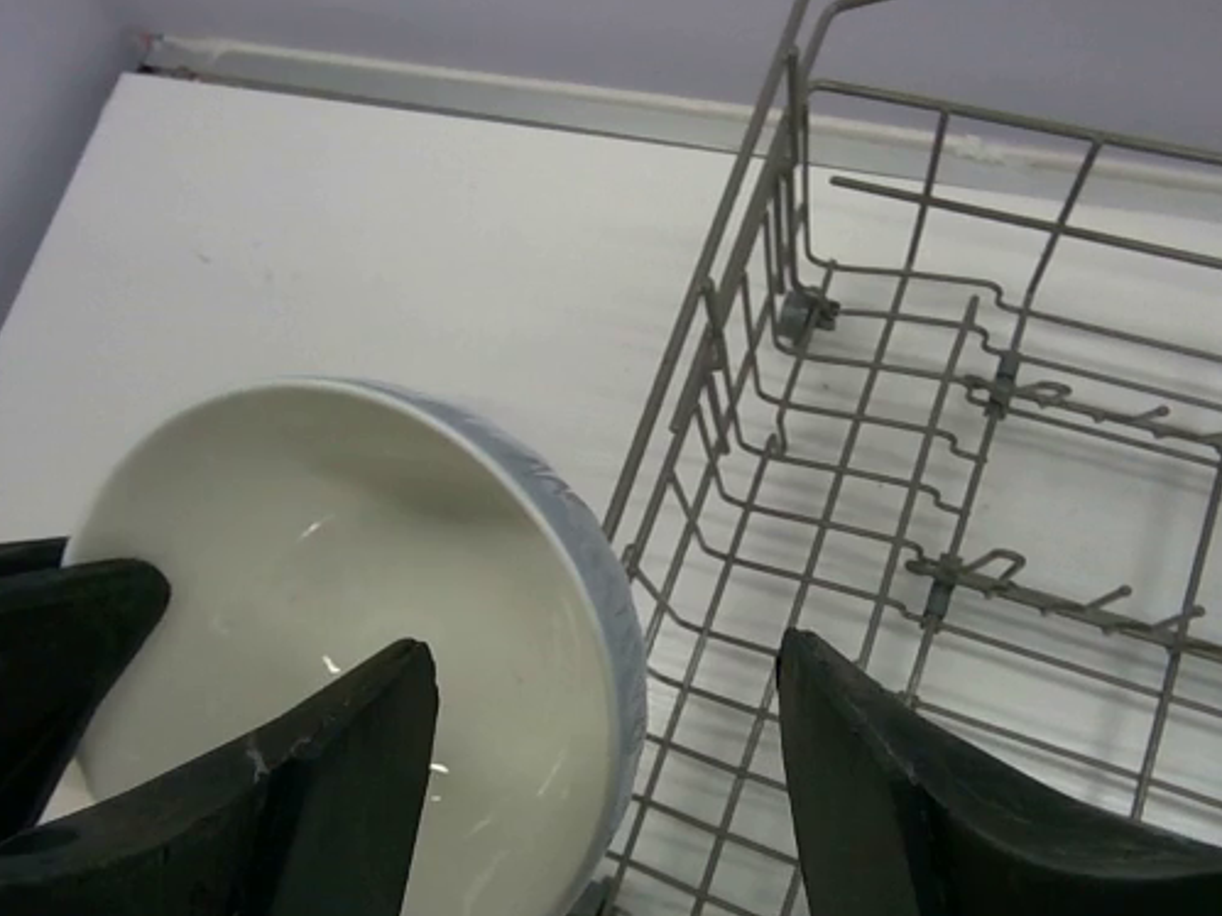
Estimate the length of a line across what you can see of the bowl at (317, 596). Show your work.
True size: about 11.5 cm
Edges: (103, 483), (616, 827)
Size in the image = sqrt((616 - 103)^2 + (827 - 483)^2) = 618 px
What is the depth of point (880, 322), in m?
0.522
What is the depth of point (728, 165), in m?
0.586
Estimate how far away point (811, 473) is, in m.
0.501
